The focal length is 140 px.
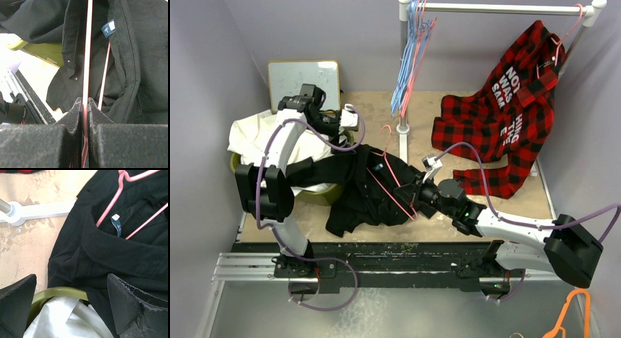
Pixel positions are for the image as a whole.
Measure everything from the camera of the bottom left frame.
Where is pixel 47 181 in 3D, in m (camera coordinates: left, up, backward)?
(0.100, 0.199, -0.366)

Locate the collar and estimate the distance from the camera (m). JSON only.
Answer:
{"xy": [122, 250], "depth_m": 0.162}

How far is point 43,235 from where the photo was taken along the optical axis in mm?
350

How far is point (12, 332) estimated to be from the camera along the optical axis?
0.091 metres

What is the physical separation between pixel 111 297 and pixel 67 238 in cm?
16.0

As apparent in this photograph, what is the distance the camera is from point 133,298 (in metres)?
0.084

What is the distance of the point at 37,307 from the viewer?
0.193 meters

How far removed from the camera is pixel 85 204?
26.9 cm

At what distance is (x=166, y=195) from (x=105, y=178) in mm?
116

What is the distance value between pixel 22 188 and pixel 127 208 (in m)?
0.307

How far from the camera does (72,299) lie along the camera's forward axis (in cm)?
19.6

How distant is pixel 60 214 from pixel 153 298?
0.301 m

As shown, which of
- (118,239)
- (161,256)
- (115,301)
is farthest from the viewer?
(161,256)

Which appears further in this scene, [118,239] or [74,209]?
[74,209]

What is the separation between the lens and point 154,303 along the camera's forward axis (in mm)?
74

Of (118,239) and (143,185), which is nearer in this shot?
(118,239)

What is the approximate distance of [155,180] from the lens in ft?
0.756

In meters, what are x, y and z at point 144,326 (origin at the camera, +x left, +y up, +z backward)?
(-0.031, -0.037, -0.069)
